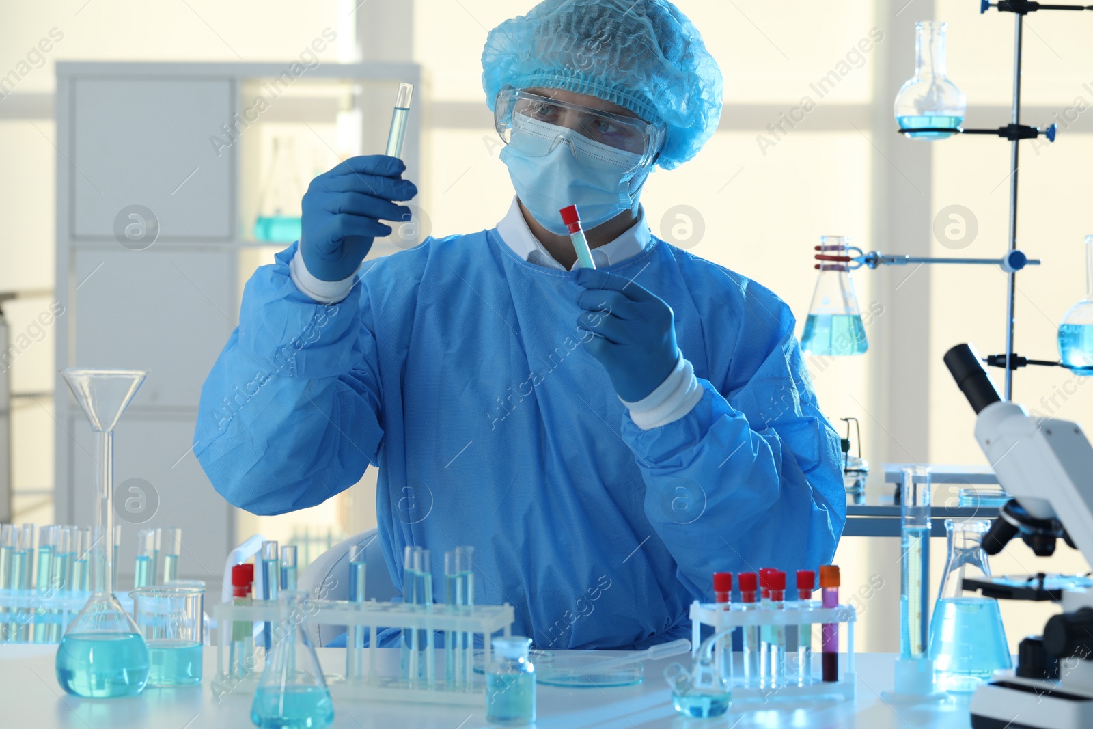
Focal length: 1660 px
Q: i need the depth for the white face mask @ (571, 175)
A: ~1.52 m
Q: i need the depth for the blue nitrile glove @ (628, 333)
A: ~1.36 m
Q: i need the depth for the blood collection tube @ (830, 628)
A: ~1.28 m
